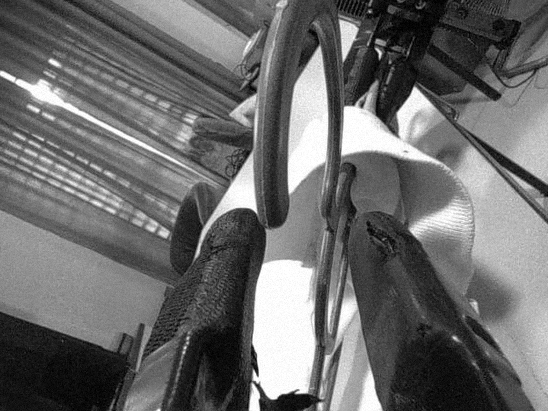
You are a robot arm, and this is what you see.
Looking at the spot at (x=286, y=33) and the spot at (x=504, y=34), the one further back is the spot at (x=504, y=34).
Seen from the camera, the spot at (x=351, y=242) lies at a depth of 9.9 centimetres.
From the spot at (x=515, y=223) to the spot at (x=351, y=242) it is 17.8 centimetres.
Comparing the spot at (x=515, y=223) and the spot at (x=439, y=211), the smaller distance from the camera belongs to the spot at (x=439, y=211).
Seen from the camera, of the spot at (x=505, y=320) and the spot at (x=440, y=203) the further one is the spot at (x=505, y=320).
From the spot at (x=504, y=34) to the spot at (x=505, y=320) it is 17.0 centimetres.
